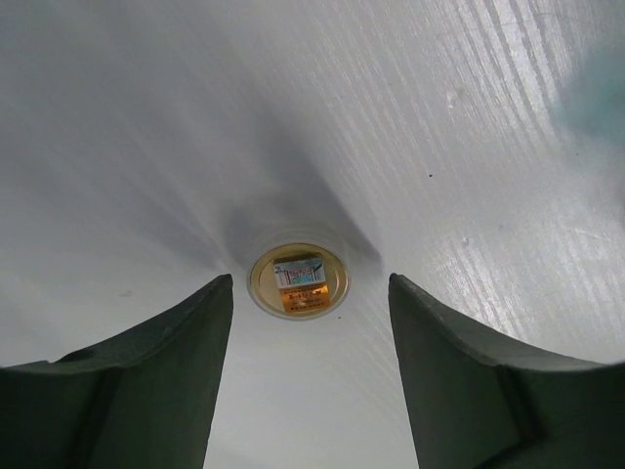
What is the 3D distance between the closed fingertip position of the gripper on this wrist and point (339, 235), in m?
0.021

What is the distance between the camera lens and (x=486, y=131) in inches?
5.05

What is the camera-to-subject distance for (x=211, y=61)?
0.371ft

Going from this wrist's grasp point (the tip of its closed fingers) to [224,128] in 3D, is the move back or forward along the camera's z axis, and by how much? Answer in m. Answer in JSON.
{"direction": "back", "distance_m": 0.025}

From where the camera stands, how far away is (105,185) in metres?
0.134

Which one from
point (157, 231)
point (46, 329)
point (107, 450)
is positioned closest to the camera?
point (107, 450)

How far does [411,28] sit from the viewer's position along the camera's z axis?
0.362 feet

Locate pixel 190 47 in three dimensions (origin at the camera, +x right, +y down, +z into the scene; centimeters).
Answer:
(-3.7, -5.6, 11.1)

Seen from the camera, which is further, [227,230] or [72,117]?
[227,230]

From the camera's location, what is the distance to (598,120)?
0.128 m

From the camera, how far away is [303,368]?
193mm

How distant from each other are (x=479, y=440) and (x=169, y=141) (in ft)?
0.391

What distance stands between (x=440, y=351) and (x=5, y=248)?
0.162 metres

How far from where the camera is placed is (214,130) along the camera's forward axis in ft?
0.409

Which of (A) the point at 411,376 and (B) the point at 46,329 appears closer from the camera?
(A) the point at 411,376

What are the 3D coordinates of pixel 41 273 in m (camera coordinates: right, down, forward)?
(-0.112, 0.015, 0.154)

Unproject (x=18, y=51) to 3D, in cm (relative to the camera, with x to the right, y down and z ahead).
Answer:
(-8.6, -5.4, 11.0)

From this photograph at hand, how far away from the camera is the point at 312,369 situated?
0.194 m

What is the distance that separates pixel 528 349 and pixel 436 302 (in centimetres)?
3.5

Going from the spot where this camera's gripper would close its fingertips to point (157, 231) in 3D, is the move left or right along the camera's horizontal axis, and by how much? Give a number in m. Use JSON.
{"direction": "left", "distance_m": 0.059}

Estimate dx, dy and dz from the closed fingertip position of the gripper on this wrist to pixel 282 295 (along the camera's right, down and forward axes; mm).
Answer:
(-11, 5, -3)

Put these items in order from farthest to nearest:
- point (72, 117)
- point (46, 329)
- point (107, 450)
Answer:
point (46, 329)
point (72, 117)
point (107, 450)

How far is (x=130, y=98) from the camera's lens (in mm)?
118

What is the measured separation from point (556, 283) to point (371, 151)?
0.353 ft

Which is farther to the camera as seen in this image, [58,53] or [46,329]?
[46,329]

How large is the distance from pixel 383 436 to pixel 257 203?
17.5cm

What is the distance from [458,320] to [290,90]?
8.3 centimetres
